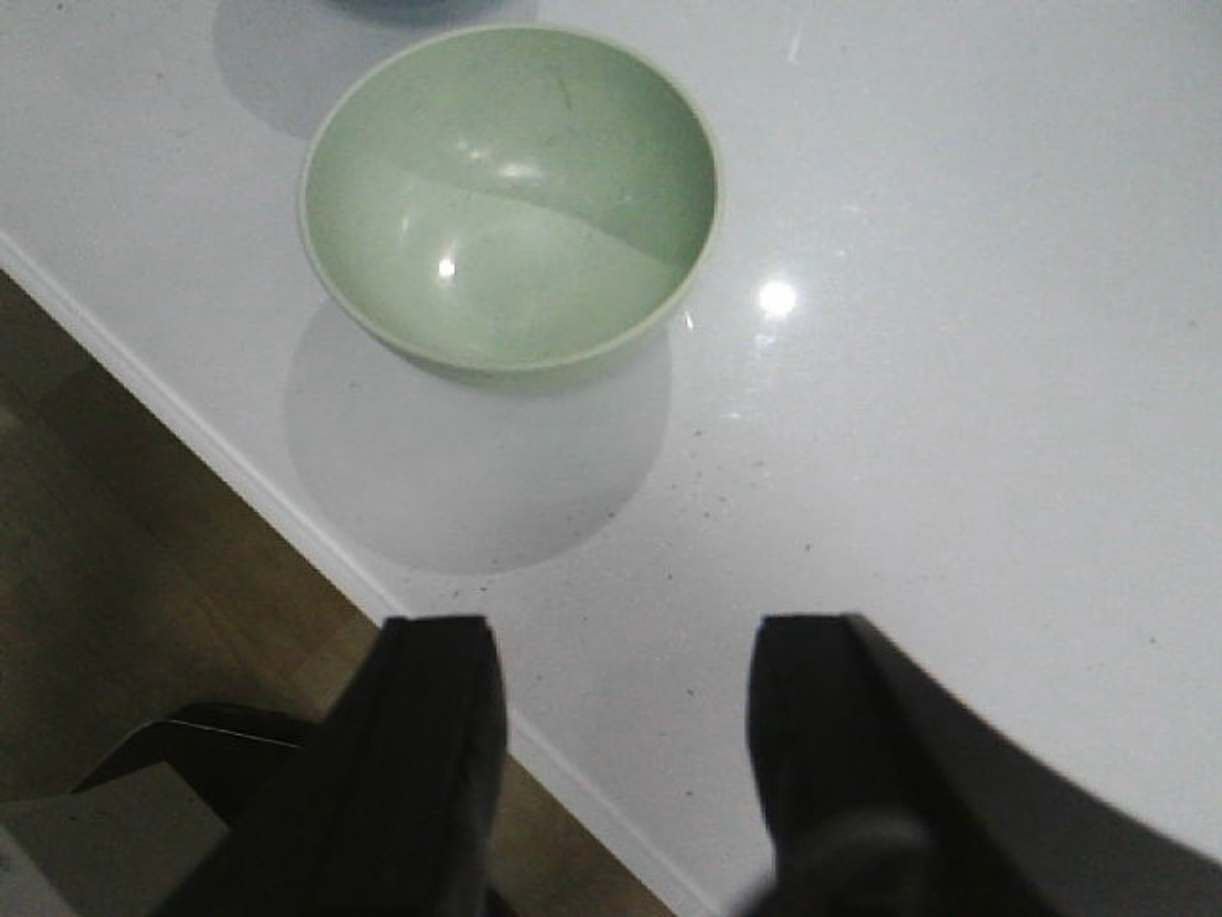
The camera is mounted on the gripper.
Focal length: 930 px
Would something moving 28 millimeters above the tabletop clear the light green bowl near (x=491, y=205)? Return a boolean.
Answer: false
